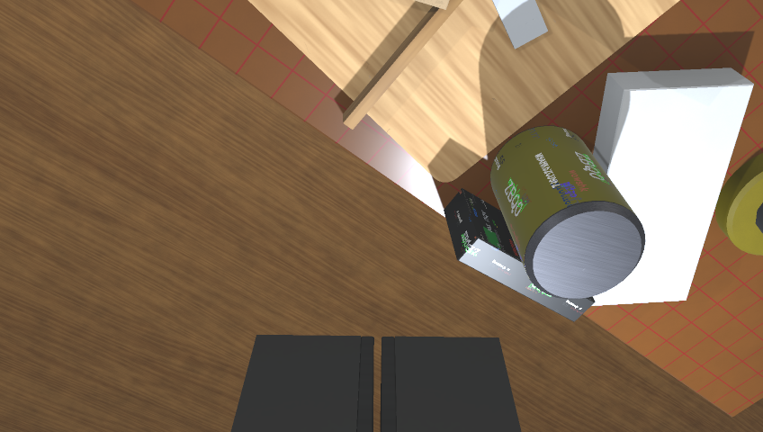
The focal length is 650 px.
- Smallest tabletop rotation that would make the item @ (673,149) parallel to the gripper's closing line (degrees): 88 degrees
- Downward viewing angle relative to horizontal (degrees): 57 degrees
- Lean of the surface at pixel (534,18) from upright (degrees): 90 degrees
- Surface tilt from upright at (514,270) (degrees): 90 degrees
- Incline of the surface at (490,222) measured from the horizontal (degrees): 90 degrees
